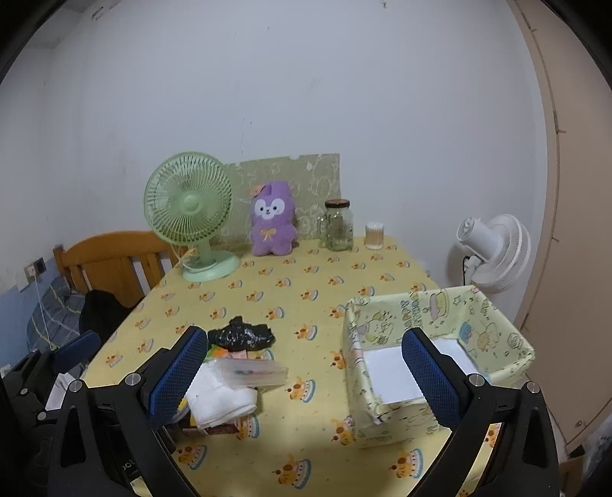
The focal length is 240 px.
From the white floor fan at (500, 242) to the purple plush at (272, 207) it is 74cm.
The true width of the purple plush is 12cm.
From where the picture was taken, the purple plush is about 65cm away.
